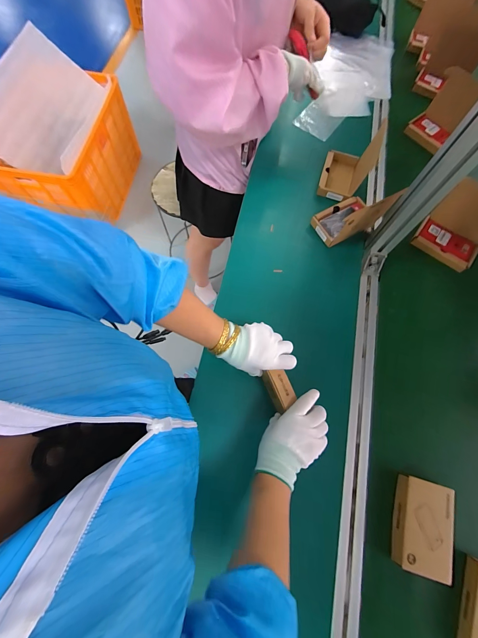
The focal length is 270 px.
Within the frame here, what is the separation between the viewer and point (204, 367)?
57.2 centimetres

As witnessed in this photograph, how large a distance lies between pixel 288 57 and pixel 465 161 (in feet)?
1.297

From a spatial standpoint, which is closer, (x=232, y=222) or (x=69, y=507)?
(x=69, y=507)

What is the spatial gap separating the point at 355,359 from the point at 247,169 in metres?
0.541

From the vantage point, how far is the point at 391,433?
62.6cm

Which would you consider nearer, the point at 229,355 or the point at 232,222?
the point at 229,355

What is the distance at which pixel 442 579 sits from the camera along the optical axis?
0.433 meters

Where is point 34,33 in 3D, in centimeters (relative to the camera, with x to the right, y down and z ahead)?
(-96.4, -134.7, 127.8)

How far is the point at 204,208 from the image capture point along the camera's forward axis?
35.27 inches

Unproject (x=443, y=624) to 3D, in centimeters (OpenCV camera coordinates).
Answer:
(35.1, 52.4, 46.5)

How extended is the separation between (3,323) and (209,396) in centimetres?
41.8

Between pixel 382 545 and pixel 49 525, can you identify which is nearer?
pixel 49 525

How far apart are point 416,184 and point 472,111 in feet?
0.386

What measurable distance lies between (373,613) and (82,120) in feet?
6.943

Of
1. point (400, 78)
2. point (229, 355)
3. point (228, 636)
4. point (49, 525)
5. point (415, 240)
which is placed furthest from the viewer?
point (400, 78)

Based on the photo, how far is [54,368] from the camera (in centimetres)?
17.3

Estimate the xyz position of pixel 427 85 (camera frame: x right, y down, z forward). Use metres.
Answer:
(0.598, -0.739, 0.857)

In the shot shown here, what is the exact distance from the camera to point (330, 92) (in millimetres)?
671

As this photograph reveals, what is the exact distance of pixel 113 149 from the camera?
1471mm

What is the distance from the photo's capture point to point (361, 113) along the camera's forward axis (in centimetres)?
81.8

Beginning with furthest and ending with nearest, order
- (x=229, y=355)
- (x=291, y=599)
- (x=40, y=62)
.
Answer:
(x=40, y=62)
(x=229, y=355)
(x=291, y=599)

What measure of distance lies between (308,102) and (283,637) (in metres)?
1.078

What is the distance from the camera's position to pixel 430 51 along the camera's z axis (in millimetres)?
920
